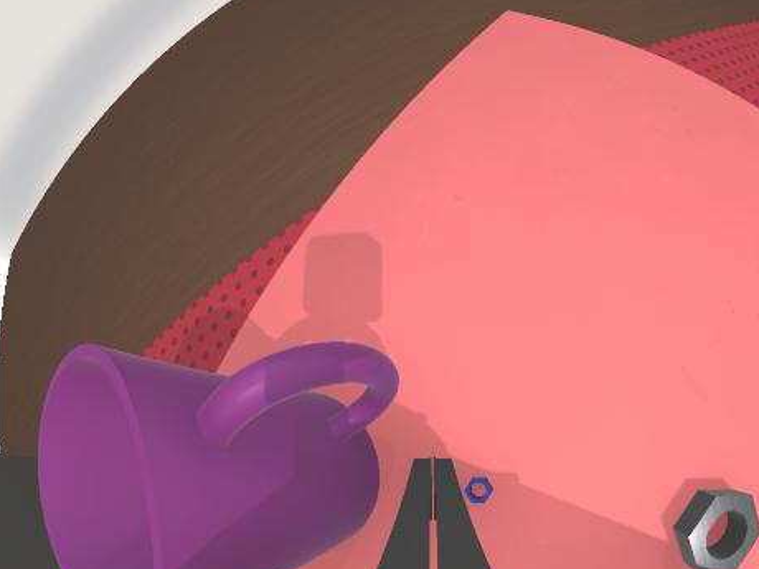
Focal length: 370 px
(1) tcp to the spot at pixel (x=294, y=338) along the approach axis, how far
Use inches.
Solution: roughly 1.5 in
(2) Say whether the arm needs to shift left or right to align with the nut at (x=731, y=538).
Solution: right
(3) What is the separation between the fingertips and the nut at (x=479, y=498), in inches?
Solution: roughly 0.9 in
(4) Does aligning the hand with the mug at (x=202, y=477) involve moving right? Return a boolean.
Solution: false
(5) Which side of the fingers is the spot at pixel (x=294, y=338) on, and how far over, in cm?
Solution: left 6.8 cm
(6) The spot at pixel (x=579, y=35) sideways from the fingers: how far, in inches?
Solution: right 4.0 in
